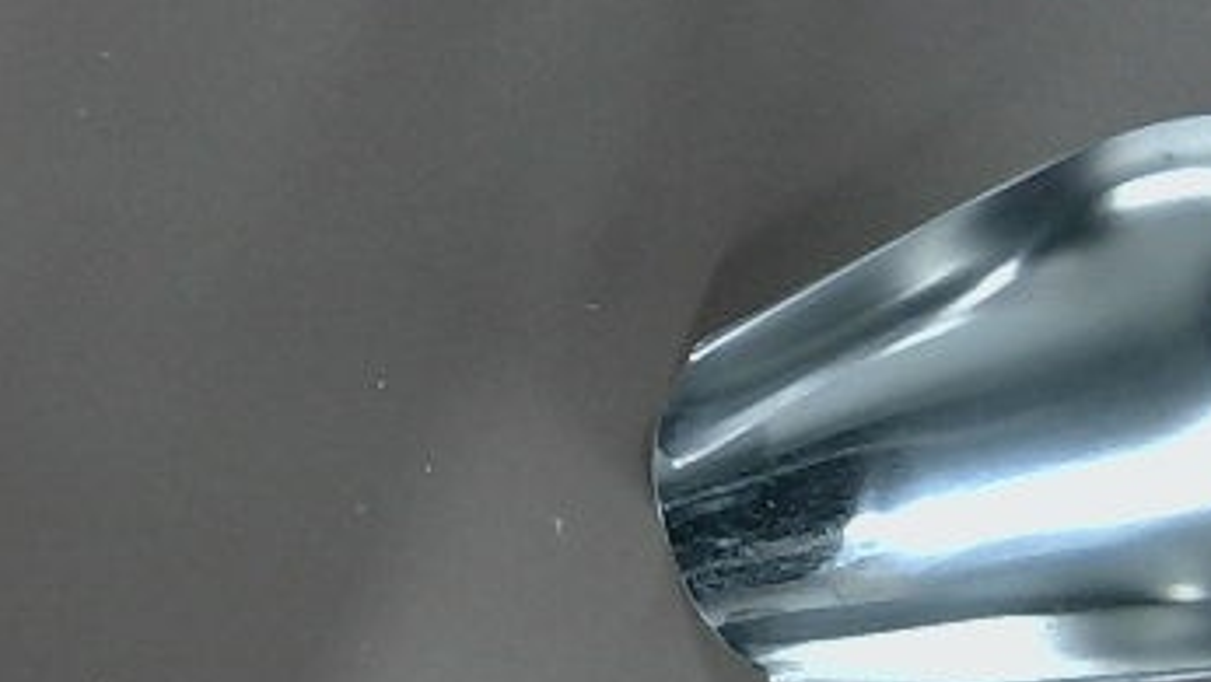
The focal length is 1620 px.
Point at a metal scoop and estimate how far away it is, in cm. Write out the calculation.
Pixel: (1177, 407)
Opposite edges: (1134, 129), (1176, 677)
Apparent size = √((1176 - 1134)² + (677 - 129)²) = 550 px
Physical size ≈ 9.8 cm
Depth = focal length · physical size / apparent size = 1620 · 9.8 / 550 = 28.9 cm
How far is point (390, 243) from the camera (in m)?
0.315
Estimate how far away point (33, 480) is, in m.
0.314
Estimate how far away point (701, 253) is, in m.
0.317
